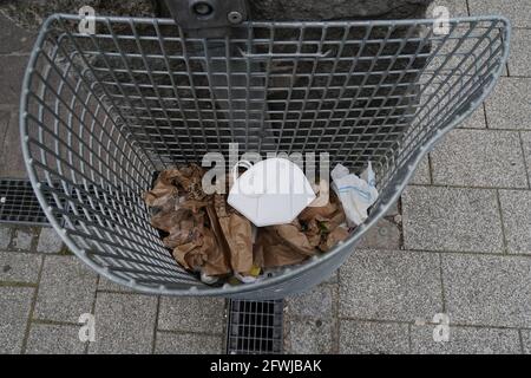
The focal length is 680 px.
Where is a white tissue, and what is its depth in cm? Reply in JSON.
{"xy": [354, 193], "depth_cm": 114.3}
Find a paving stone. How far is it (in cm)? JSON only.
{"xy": [465, 341], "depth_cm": 131.8}
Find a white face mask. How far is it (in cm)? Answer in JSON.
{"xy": [270, 191], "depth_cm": 108.5}
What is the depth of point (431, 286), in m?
1.350
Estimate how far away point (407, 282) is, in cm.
135.1
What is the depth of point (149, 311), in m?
1.340
